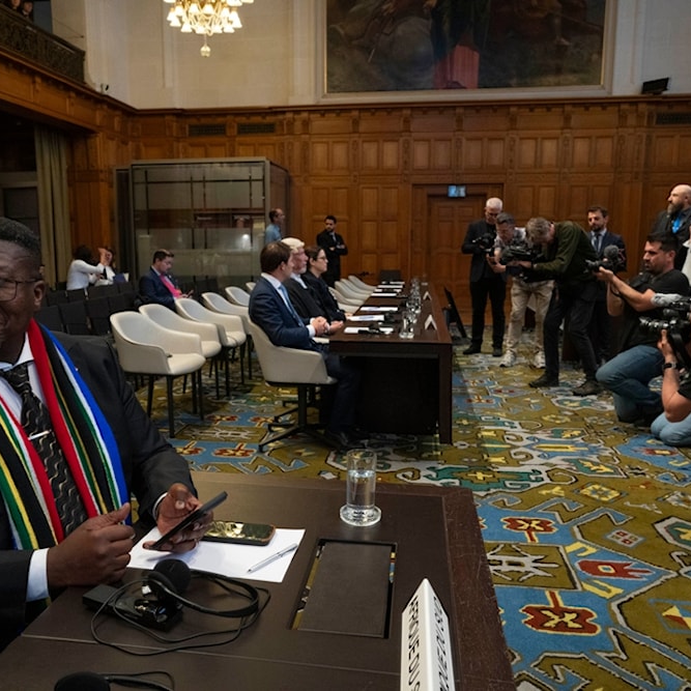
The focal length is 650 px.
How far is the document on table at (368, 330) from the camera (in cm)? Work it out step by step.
Edge pixels: (343, 330), (393, 331)
True size ≈ 33.7 cm
Size in pixels = √((393 − 343)² + (331 − 330)²) = 50 px
Depth = focal length × true size ÷ size in pixels = 650 × 33.7 ÷ 50 = 438.1 cm
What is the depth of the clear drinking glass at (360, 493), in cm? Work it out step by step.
Edge pixels: (360, 449), (360, 527)
True size ≈ 18.5 cm
Size in pixels = 527 − 449 = 78 px
Depth = focal length × true size ÷ size in pixels = 650 × 18.5 ÷ 78 = 154.2 cm
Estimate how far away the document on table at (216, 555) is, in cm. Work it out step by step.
Edge pixels: (130, 555), (294, 555)
True size ≈ 33.8 cm
Size in pixels = 294 − 130 = 164 px
Depth = focal length × true size ÷ size in pixels = 650 × 33.8 ÷ 164 = 134.0 cm
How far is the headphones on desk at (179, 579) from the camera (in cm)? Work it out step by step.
Edge pixels: (148, 573), (260, 611)
True size ≈ 21.3 cm
Size in pixels = √((260 − 148)² + (611 − 573)²) = 118 px
Depth = focal length × true size ÷ size in pixels = 650 × 21.3 ÷ 118 = 117.3 cm
